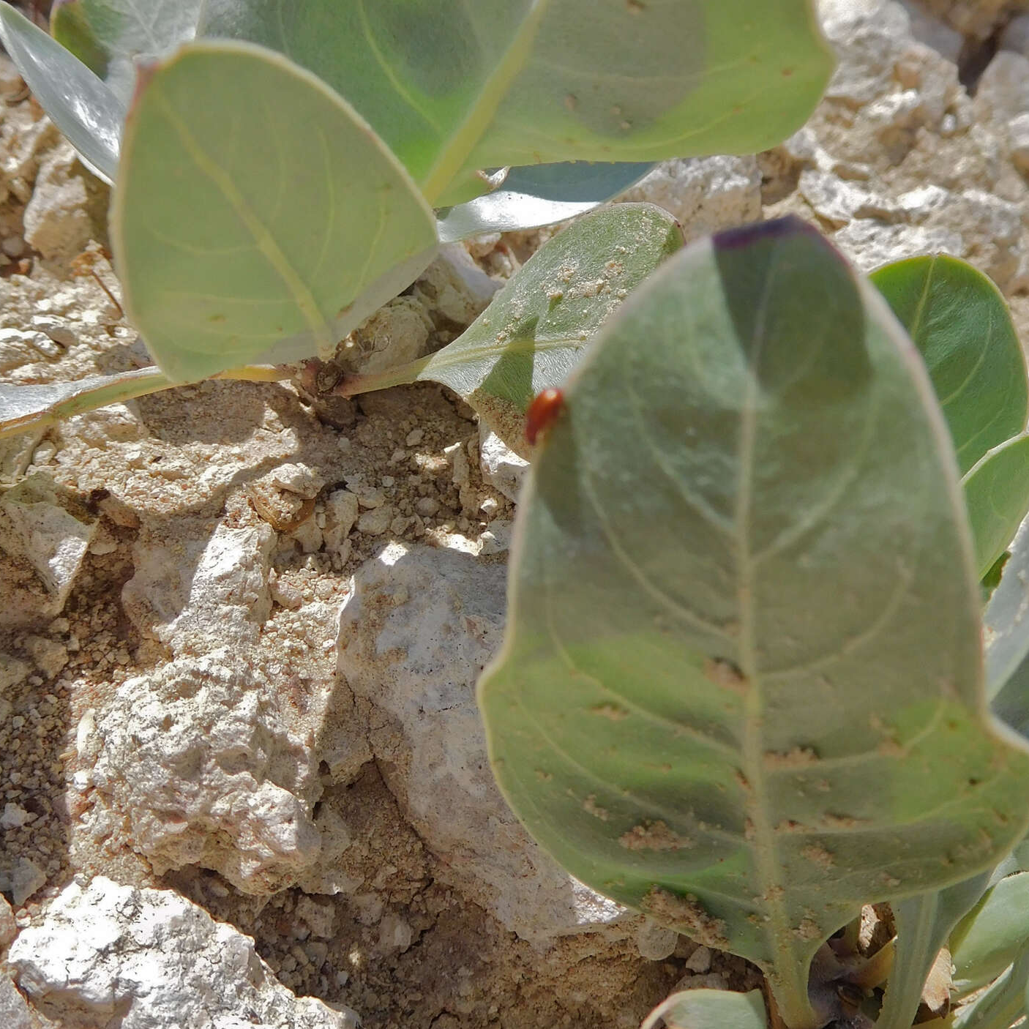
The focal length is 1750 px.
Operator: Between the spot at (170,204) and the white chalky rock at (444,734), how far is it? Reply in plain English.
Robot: 8.7 cm or so.
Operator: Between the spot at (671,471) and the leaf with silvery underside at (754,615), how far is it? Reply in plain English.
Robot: 1.8 cm or so.
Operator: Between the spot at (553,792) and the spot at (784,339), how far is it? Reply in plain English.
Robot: 6.4 cm or so.
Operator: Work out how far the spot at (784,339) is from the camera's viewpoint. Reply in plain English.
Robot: Approximately 16.6 cm.
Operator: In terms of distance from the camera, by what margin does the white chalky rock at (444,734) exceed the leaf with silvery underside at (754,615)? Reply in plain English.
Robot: Something like 6.6 cm.
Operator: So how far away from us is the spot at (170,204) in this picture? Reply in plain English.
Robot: Around 19.9 cm.
